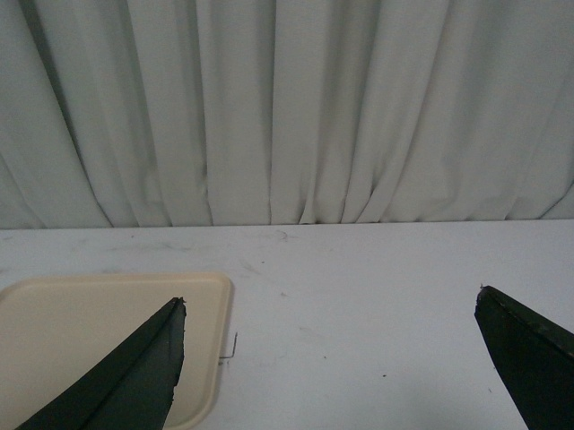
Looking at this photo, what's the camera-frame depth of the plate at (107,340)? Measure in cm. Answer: Roughly 41.3 centimetres from the viewpoint.
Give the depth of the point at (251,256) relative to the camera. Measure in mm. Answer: It's 553 millimetres away.
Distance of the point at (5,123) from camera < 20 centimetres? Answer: no
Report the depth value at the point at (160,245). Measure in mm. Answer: Around 583 millimetres.
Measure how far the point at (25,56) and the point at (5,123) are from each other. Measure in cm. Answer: Around 10.4 centimetres.
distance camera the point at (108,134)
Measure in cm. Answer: Roughly 50.0 centimetres from the viewpoint.
